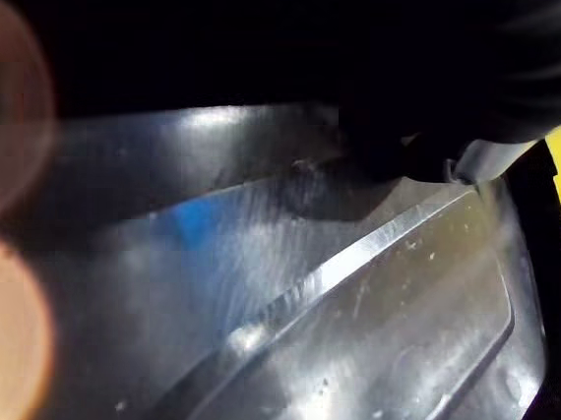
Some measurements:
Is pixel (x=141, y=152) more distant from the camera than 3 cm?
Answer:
Yes
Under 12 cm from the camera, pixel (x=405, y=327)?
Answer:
Yes
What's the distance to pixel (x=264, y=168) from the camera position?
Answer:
About 7.6 cm
